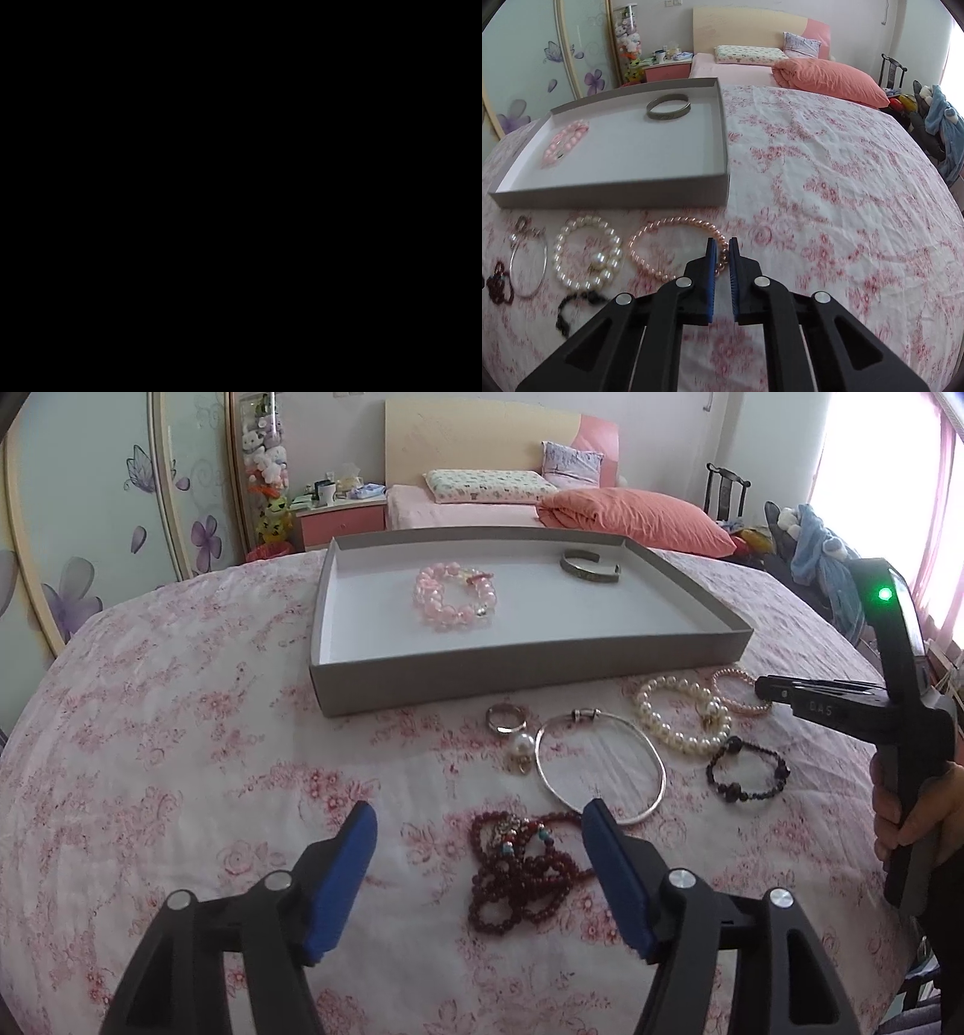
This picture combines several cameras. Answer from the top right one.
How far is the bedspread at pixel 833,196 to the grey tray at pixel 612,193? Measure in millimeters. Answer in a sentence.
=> The 3D distance between the bedspread at pixel 833,196 and the grey tray at pixel 612,193 comes to 184mm.
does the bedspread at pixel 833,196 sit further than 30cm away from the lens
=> No
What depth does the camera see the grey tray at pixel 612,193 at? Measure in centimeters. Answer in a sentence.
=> The depth of the grey tray at pixel 612,193 is 12.4cm.
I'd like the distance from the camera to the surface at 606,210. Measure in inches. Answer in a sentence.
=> In this image, the depth of the surface at 606,210 is roughly 5.6in.
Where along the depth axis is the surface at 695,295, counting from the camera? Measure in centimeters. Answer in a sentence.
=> The distance between the lens and the surface at 695,295 is 7.3cm.
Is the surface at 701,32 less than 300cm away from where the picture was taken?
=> Yes
